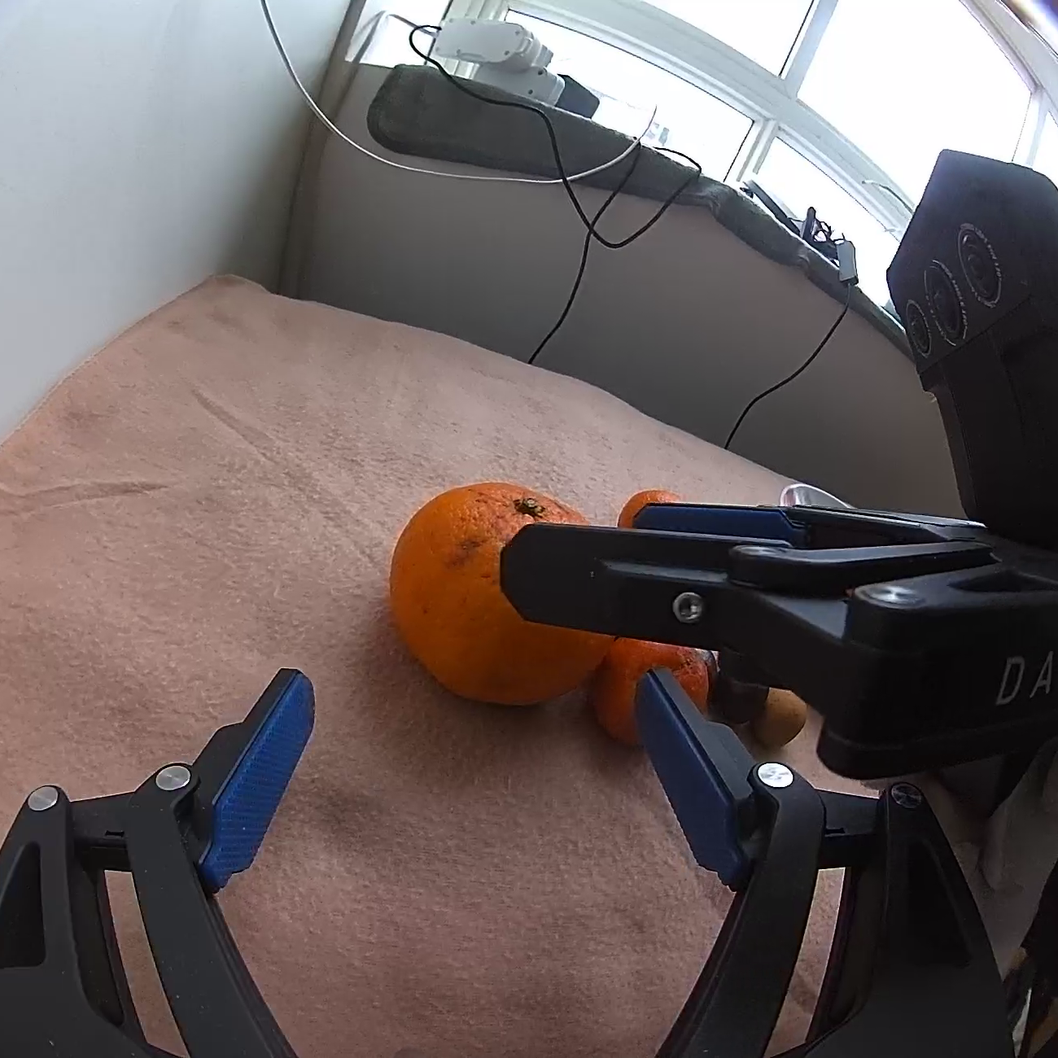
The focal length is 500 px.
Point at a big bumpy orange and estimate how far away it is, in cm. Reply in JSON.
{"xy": [452, 611], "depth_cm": 12.9}
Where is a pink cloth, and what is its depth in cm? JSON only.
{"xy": [465, 880], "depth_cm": 11.2}
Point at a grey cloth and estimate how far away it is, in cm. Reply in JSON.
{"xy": [420, 115], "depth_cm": 30.7}
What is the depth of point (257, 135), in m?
0.243
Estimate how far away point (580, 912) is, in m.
0.111
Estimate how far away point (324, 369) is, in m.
0.250
